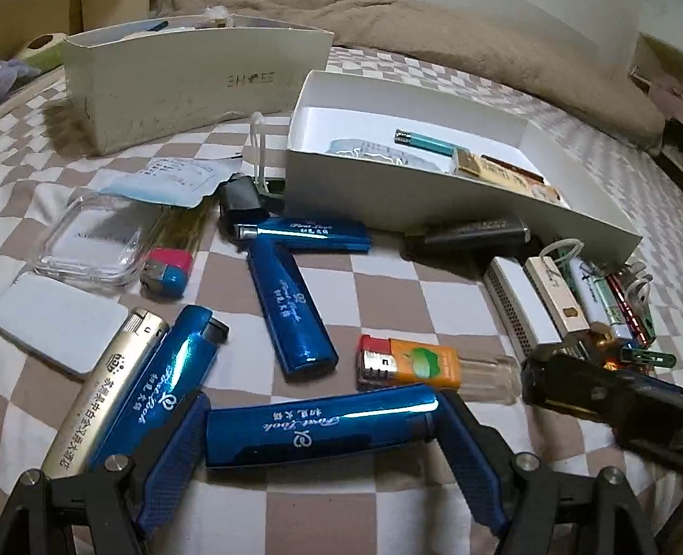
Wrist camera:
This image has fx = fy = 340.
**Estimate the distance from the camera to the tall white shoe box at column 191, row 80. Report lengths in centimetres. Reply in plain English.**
It's about 26.9 cm away.

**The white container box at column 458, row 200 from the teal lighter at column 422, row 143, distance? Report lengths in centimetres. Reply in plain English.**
approx 15.4 cm

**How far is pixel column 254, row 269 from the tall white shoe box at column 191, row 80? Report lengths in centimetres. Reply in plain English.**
About 24.8 cm.

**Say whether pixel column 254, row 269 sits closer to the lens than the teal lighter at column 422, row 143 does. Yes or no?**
yes

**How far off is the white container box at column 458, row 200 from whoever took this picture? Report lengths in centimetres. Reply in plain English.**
19.5 cm or so.

